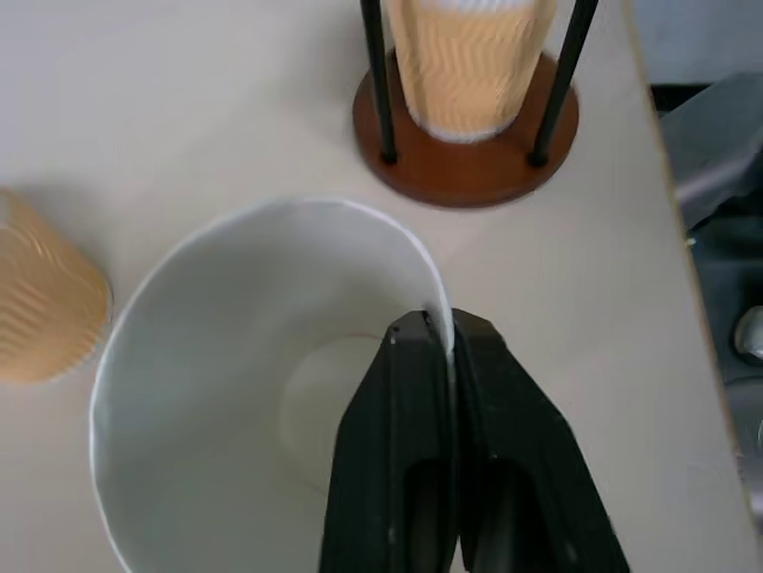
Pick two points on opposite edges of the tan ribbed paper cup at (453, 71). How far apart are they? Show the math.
Real size ≈ 5.7 cm
Edge pixels: (399, 71), (533, 71)
Size in pixels = 533 − 399 = 134 px
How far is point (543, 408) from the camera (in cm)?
6.4
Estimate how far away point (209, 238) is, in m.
0.094
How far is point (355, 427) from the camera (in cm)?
6.4
